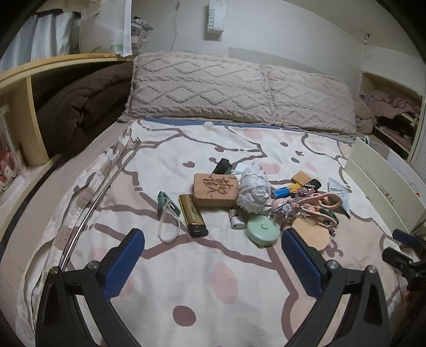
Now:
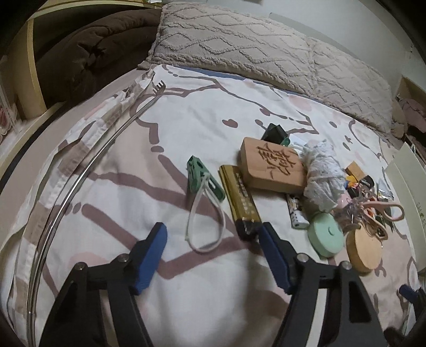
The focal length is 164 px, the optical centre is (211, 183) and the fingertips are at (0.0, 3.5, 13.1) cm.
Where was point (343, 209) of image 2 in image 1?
[277, 209]
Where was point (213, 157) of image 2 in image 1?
[175, 190]
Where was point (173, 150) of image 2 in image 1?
[148, 189]
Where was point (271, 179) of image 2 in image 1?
[210, 198]
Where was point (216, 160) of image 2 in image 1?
[177, 192]
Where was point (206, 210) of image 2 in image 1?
[169, 220]
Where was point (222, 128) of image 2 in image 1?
[182, 170]
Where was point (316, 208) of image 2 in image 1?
[246, 212]
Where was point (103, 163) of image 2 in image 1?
[104, 201]
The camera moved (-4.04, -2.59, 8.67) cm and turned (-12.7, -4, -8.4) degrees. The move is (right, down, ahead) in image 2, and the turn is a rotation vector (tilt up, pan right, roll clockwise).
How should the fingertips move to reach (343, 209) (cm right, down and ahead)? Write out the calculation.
Match in image 1: (277, 209)
Lens distortion: too large to triangulate
Estimated depth ≈ 14.2 cm
Right of the camera ≈ 15.3 cm
Down from the camera ≈ 3.0 cm
Offset = (right, down, depth) - fingertips = (15.3, 3.0, 14.2) - (0.0, 3.5, 13.1) = (15.3, -0.5, 1.1) cm
Between the fingers? no
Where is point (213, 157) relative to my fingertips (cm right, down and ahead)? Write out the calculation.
Match in image 1: (175, 190)
Lens distortion: small
Corrected for the turn = (175, 190) rotated by (12.7, 4, 8.4) degrees = (188, 149)
Disparity in x = 188 - 213 = -25 px
Pixels from centre = 188 - 211 = -23 px
Depth = (focal length * move right - pixels from centre * move ahead) / disparity = (164 * (-4.04) - (-23) * 8.67) / (-25) = (-662.56 - (-199.41)) / (-25) = -463.15 / (-25) = 18.5 cm
Right of the camera = (x - centre x) * depth / focal length = (213 - 211) * 18.5 / 164 = 0.2 cm
Down from the camera = (y - centre y) * depth / focal length = (157 - 183) * 18.5 / 164 = -2.9 cm
Offset = (right, down, depth) - fingertips = (0.2, -2.9, 18.5) - (0.0, 3.5, 13.1) = (0.2, -6.4, 5.4) cm
Between the fingers? no
